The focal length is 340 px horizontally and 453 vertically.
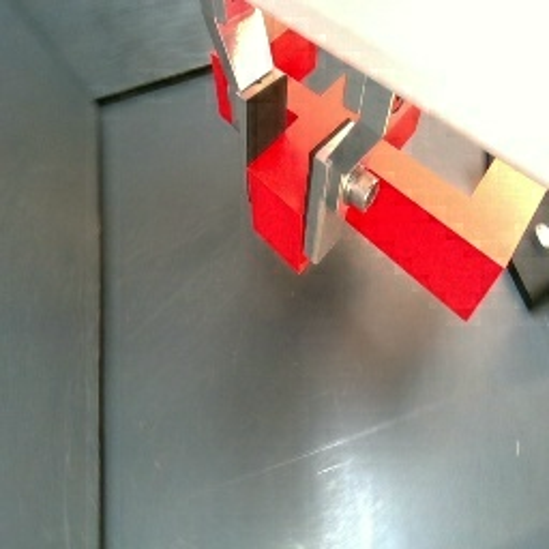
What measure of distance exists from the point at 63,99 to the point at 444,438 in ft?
1.10

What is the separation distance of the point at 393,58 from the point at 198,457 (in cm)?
18.5

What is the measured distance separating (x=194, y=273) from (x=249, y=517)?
12.4 centimetres

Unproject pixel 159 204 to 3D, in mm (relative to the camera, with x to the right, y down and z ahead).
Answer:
(-85, -42, 263)

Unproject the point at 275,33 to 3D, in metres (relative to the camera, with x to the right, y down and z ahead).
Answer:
(0.005, -0.111, 0.202)

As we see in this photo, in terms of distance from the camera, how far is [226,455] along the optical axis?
0.20 m

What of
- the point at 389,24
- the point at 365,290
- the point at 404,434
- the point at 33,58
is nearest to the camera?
the point at 389,24

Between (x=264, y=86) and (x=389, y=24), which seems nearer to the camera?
(x=389, y=24)

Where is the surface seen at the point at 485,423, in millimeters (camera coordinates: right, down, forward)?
(126, 64, 193)

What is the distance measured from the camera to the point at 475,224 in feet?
0.44

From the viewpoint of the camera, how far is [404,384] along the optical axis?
20.4 cm

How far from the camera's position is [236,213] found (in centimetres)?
25.5

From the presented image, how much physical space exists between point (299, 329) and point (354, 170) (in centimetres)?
11.4

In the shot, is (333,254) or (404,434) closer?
(404,434)

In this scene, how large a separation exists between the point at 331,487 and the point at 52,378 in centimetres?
16.6

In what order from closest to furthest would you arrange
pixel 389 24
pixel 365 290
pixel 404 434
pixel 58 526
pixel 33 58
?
1. pixel 389 24
2. pixel 58 526
3. pixel 404 434
4. pixel 365 290
5. pixel 33 58

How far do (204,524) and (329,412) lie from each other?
85 millimetres

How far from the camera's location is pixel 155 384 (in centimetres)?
21.5

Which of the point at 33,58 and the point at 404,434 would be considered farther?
the point at 33,58

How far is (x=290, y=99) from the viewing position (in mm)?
173

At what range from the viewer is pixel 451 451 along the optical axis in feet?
0.62

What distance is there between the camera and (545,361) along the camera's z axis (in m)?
0.20

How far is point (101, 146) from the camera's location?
289mm
